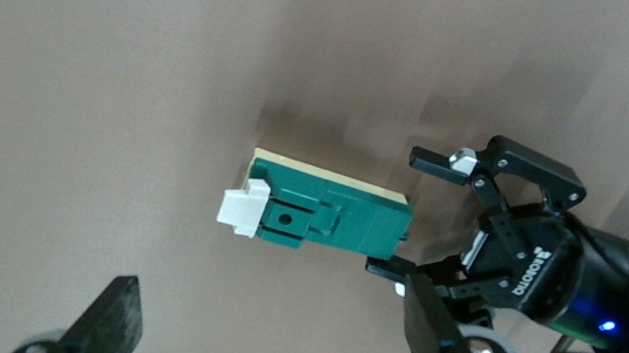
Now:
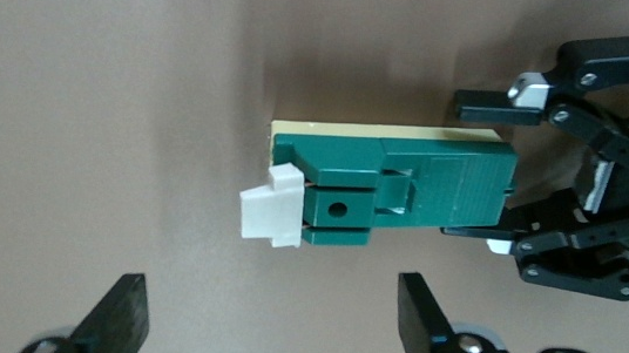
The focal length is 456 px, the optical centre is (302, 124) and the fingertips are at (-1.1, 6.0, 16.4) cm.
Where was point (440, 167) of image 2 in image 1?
[360, 209]
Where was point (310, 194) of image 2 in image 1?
[270, 203]
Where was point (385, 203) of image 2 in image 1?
[317, 224]
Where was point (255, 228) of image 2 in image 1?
[227, 216]
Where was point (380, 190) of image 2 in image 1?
[317, 214]
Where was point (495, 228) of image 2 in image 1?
[391, 267]
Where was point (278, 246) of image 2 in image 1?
[238, 233]
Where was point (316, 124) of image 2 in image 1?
[285, 158]
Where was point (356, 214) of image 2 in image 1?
[296, 225]
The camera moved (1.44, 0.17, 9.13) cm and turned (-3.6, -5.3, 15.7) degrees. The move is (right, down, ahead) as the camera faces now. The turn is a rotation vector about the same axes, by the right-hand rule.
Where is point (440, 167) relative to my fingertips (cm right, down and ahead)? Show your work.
In image 1: (360, 209)
Lens distortion: small
Corrected for the turn = (360, 209) rotated by (3.6, 5.3, -15.7) degrees = (420, 157)
Parallax in x = 420 - 440 = -20 px
Pixels from centre = 420 - 302 = 118 px
Depth = (focal length * move right - pixels from centre * move ahead) / parallax = (456 * 1.44 - 118 * 9.13) / (-20) = (656.64 - 1077.34) / (-20) = -420.7 / (-20) = 21.0 cm
Right of the camera = (x - centre x) * depth / focal length = (440 - 302) * 21.0 / 456 = 6.4 cm
Down from the camera = (y - centre y) * depth / focal length = (167 - 124) * 21.0 / 456 = 2.0 cm
From the fingertips = (right, down, depth) - fingertips = (6.4, 2.0, 21.0) - (-1.1, 6.0, 16.4) = (7.5, -4.0, 4.6) cm
Is that point where the fingertips would close? no
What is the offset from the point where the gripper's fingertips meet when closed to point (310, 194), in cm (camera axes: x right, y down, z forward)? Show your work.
In image 1: (270, 203)
Lens distortion: small
Corrected for the turn = (270, 203) rotated by (3.6, 5.3, -15.7) degrees = (330, 174)
Parallax in x = 330 - 310 = 20 px
Pixels from centre = 330 - 302 = 28 px
Depth = (focal length * move right - pixels from centre * move ahead) / parallax = (456 * 1.44 - 28 * 9.13) / 20 = (656.64 - 255.64) / 20 = 401 / 20 = 20.1 cm
Right of the camera = (x - centre x) * depth / focal length = (310 - 302) * 20.1 / 456 = 0.4 cm
Down from the camera = (y - centre y) * depth / focal length = (194 - 124) * 20.1 / 456 = 3.1 cm
From the fingertips = (right, down, depth) - fingertips = (0.4, 3.1, 20.1) - (-1.1, 6.0, 16.4) = (1.5, -2.9, 3.7) cm
Is that point where the fingertips would close? no
